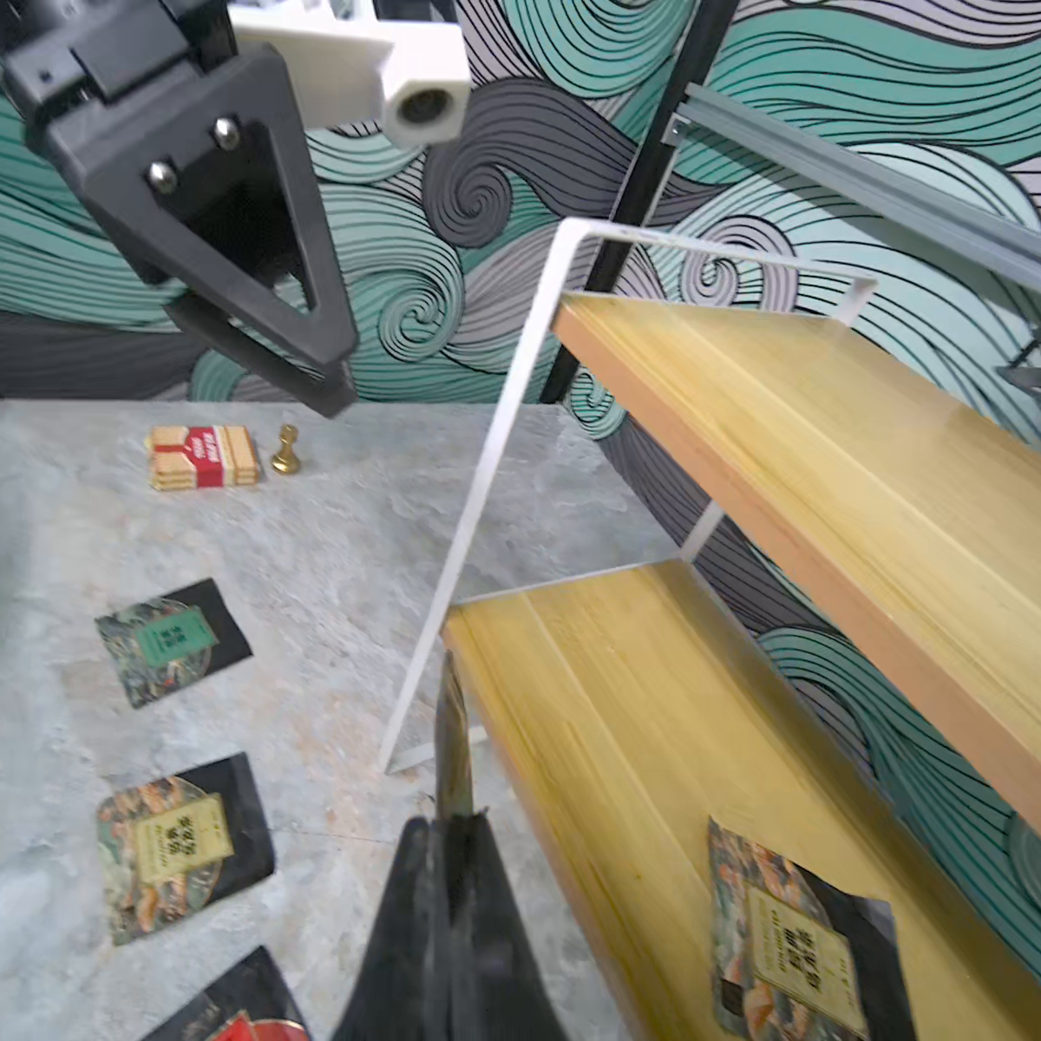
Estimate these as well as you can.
- What's the physical length of the red-and-cream striped box? A rough figure will do.
- 4 inches
- Checking: how far is the little gold pawn from my camera right now?
Options: 23 inches | 36 inches
- 23 inches
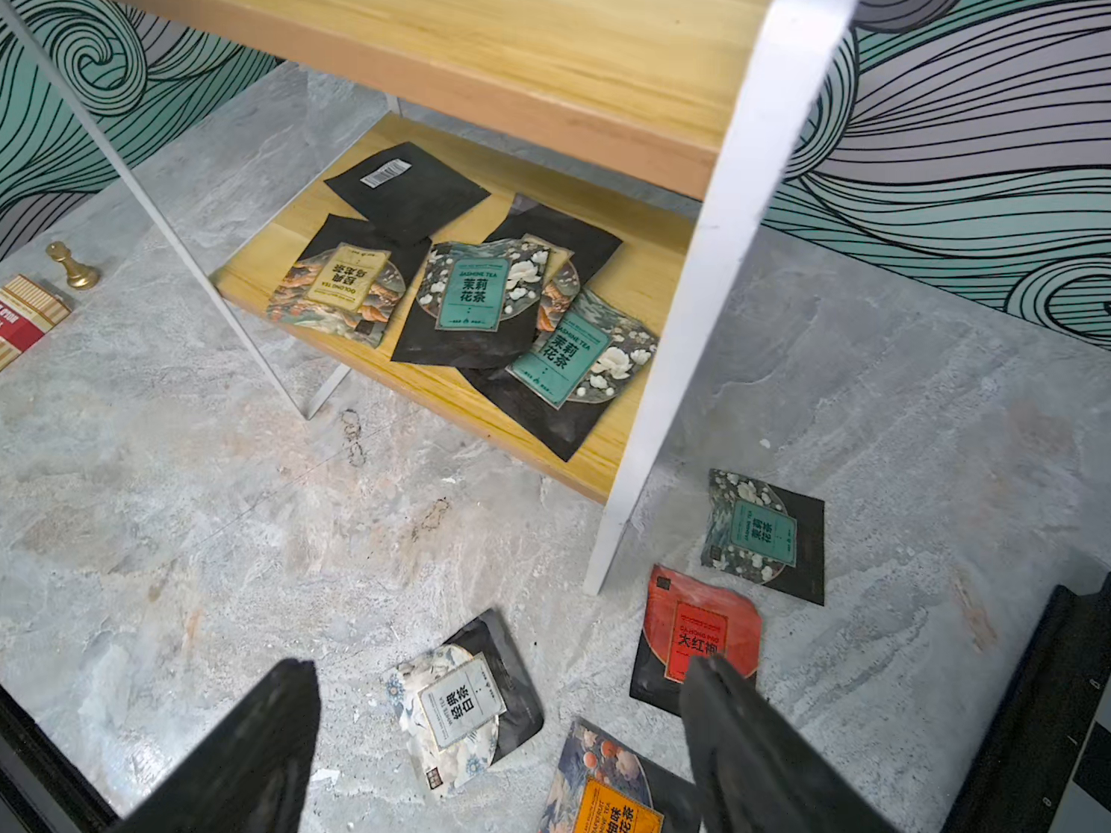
- Checking: how far is the white tea bag from my camera right now?
Options: 28 inches | 56 inches | 115 inches | 13 inches
- 13 inches
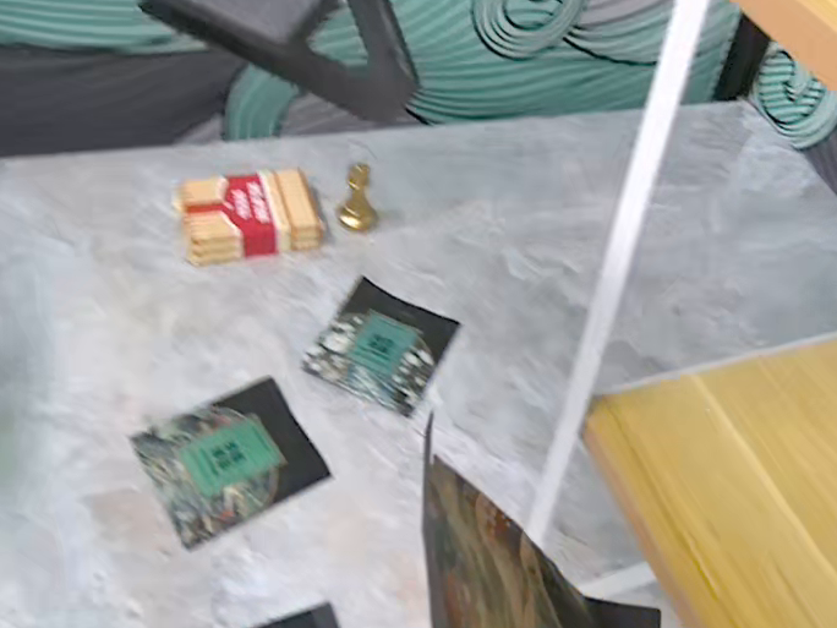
- Checking: how far is the sixth bag from my camera right now?
Options: 21 inches | 10 inches
- 21 inches
